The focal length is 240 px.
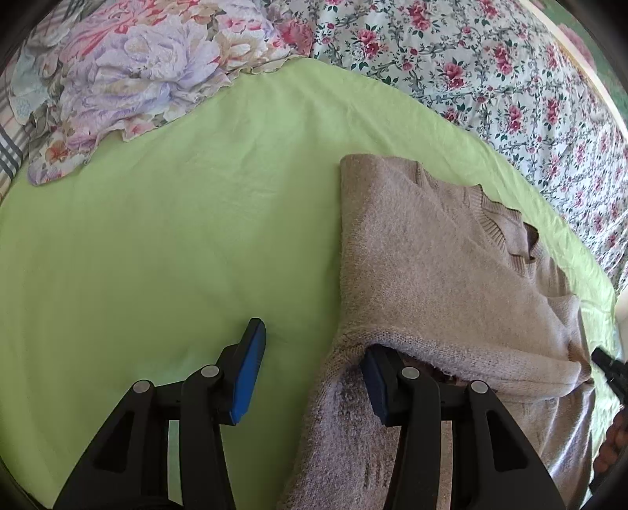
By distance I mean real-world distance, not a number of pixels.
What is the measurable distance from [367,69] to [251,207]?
347mm

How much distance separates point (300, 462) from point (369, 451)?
0.114ft

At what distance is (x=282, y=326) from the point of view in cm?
12.2

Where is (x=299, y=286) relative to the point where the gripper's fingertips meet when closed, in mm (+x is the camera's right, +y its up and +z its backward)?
(-6, 21, -7)

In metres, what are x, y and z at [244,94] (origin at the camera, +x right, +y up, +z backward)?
(-0.079, 0.202, -0.232)

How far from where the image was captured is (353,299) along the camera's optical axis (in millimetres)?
117

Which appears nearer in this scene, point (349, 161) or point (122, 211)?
point (122, 211)

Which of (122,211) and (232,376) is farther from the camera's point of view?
(122,211)

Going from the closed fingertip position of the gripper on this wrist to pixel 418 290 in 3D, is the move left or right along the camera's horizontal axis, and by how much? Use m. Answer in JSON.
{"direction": "right", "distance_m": 0.058}

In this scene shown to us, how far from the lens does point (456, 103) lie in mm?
290

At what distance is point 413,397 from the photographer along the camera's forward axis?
0.199 ft

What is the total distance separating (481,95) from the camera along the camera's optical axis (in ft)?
0.845

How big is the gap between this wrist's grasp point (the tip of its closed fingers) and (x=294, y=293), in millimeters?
20

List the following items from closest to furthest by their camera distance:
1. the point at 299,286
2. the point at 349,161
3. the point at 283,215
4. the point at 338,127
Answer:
1. the point at 299,286
2. the point at 283,215
3. the point at 349,161
4. the point at 338,127

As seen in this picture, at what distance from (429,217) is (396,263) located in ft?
0.205

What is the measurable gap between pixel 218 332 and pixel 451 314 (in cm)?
12.4

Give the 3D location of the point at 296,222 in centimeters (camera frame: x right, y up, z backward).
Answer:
(-1.0, 2.7, -16.3)

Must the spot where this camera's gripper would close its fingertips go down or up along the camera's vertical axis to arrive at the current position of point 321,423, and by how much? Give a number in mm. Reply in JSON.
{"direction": "down", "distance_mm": 32}

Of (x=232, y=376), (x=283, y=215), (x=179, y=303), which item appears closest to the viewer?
(x=232, y=376)

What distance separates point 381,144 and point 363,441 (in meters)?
0.266

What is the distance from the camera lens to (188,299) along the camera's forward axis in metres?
0.115

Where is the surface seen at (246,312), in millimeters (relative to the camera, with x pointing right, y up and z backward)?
(-33, -26, -121)

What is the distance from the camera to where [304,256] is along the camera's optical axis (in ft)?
0.490

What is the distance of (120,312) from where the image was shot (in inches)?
3.85

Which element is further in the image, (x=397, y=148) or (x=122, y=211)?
(x=397, y=148)

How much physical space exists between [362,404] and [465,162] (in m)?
0.341

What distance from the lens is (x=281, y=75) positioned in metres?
0.264
